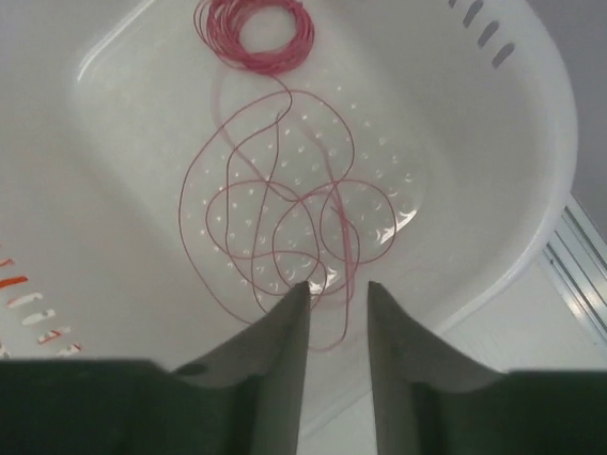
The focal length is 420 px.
quick check: the white plastic tub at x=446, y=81 left or right of the tool tip Compared with the jaws, the white plastic tub is off to the right.
how far ahead of the gripper tips is the white plastic tub along its axis The gripper's remaining advance to be level with the white plastic tub is 156 mm.
